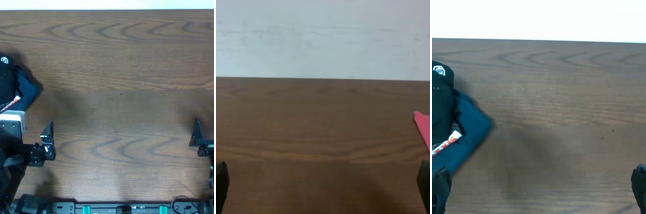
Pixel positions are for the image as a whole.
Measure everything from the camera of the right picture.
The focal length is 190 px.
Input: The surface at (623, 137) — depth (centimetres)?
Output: around 45.7 cm
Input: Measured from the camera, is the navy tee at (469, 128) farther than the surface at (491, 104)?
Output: no
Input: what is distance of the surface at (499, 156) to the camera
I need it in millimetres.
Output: around 410 mm
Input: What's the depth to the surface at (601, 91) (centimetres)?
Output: around 54.1 cm
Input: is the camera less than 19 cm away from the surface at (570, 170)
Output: no
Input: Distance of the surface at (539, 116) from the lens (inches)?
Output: around 18.8 in
